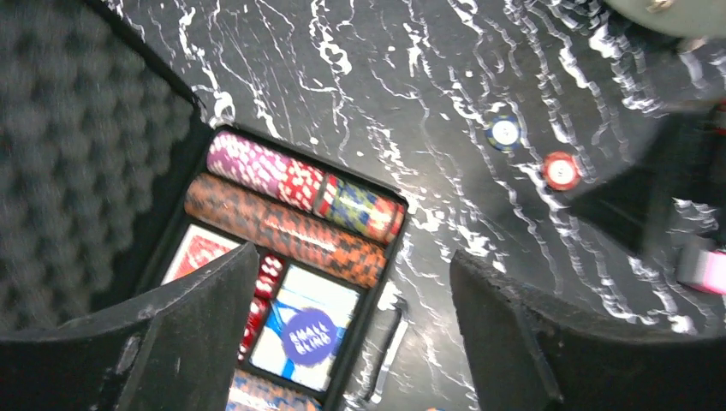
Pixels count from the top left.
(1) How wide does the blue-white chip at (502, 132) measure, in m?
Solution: Close to 0.038 m.
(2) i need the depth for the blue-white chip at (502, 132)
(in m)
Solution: It's about 0.402 m away.
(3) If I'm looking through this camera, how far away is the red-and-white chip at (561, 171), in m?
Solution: Maybe 0.399 m.
